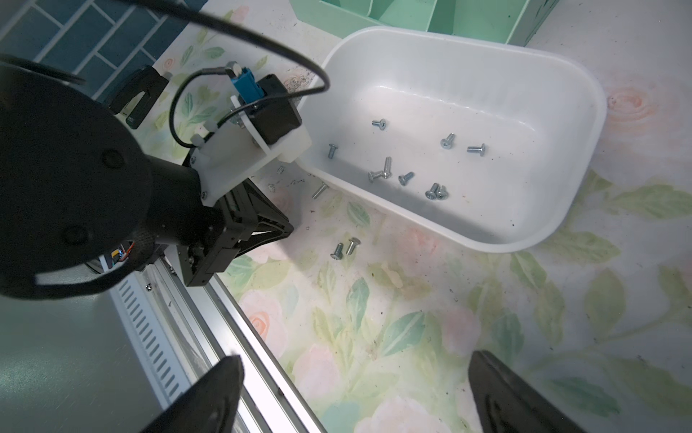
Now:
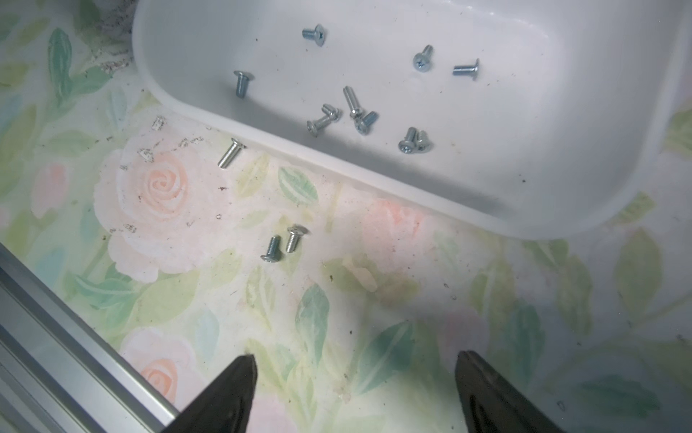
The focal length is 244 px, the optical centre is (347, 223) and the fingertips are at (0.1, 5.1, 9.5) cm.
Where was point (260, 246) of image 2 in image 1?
[330, 249]
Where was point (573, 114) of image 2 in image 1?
[551, 182]
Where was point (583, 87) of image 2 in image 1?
[559, 164]
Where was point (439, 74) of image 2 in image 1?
[458, 151]
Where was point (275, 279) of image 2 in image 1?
[337, 271]
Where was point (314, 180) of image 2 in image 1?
[368, 211]
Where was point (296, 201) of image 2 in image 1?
[356, 223]
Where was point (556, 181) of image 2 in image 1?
[534, 226]
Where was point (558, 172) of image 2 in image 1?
[537, 220]
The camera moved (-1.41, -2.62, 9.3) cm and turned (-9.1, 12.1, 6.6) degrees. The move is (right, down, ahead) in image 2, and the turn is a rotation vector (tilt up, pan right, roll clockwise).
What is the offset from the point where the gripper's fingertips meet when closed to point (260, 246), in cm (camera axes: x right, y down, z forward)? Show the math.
Match in image 1: (330, 249)
Lens distortion: small
Without the rotation = (330, 249) rotated by (9.1, -12.1, -6.6) degrees = (278, 215)
Parallax in y = 215 - 246 = -31 px
Pixels from centre = 215 - 223 = -8 px
Depth = (focal length × move down - pixels from centre × move ahead) / parallax = (244 × (-2.62) - (-8) × 9.3) / (-31) = (-639.28 - (-74.4)) / (-31) = -564.88 / (-31) = 18.2 cm
Right of the camera ≈ -6.6 cm
Down from the camera ≈ 1.6 cm
From the fingertips = (right, down, depth) - fingertips = (-6.6, 1.6, 18.2) - (0.1, 5.1, 9.5) = (-6.7, -3.5, 8.7) cm
Between the fingers? no
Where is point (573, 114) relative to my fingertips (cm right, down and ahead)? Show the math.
Match in image 1: (551, 182)
Lens distortion: small
Without the rotation = (551, 182) rotated by (9.1, -12.1, -6.6) degrees = (475, 131)
Parallax in x = 475 - 573 = -98 px
Pixels from centre = 475 - 347 = 128 px
Depth = (focal length × move right - pixels from centre × move ahead) / parallax = (244 × (-1.41) - 128 × 9.3) / (-98) = (-344.04 - 1190.4) / (-98) = -1534.44 / (-98) = 15.7 cm
Right of the camera ≈ 14.6 cm
Down from the camera ≈ -6.5 cm
From the fingertips = (right, down, depth) - fingertips = (14.6, -6.5, 15.7) - (0.1, 5.1, 9.5) = (14.5, -11.6, 6.2) cm
Between the fingers? no
